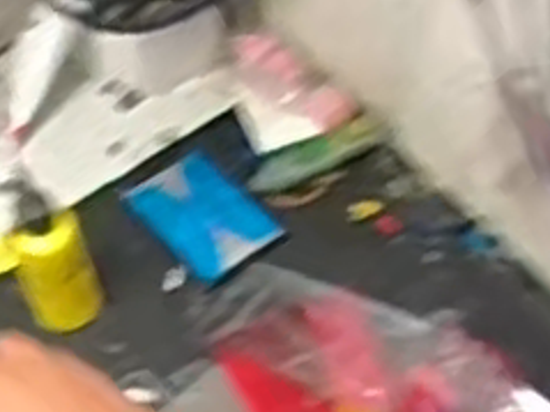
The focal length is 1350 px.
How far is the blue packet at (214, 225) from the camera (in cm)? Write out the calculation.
Edges: (160, 171), (247, 261)
True size ≈ 7.5 cm
Apparent size = √((247 − 160)² + (261 − 171)²) = 125 px
Depth = focal length × true size ÷ apparent size = 1350 × 7.5 ÷ 125 = 81.0 cm
